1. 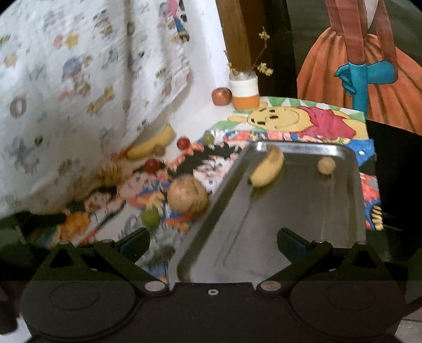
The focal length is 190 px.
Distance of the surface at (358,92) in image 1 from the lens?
Approx. 52.3 centimeters

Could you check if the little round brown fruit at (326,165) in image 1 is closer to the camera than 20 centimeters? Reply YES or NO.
NO

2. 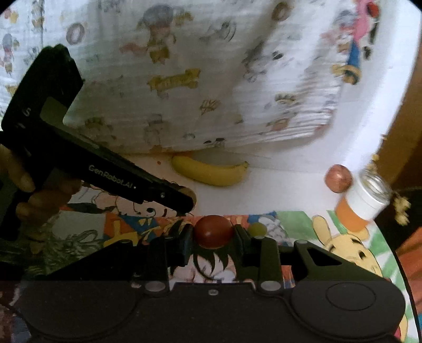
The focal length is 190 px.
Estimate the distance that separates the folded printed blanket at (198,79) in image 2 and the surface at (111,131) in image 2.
Approx. 15.7 centimeters

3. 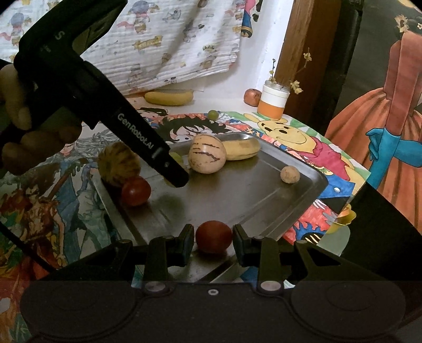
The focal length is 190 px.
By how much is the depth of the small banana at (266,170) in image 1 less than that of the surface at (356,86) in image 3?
24.2 centimeters

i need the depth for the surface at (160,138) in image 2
Approx. 30.5 centimeters

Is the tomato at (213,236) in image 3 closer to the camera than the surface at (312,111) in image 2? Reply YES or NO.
YES

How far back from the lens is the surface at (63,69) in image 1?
Approx. 22.5 centimeters

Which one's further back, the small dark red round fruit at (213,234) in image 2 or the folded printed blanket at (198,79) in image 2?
The folded printed blanket

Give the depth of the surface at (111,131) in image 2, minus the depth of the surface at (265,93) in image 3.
-23.7 centimeters

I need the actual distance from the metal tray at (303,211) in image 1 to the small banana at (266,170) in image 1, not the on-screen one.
Approx. 7.8 centimeters

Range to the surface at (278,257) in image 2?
Approx. 7.4 centimeters

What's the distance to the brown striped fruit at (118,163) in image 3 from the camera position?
Approx. 18.6 centimeters

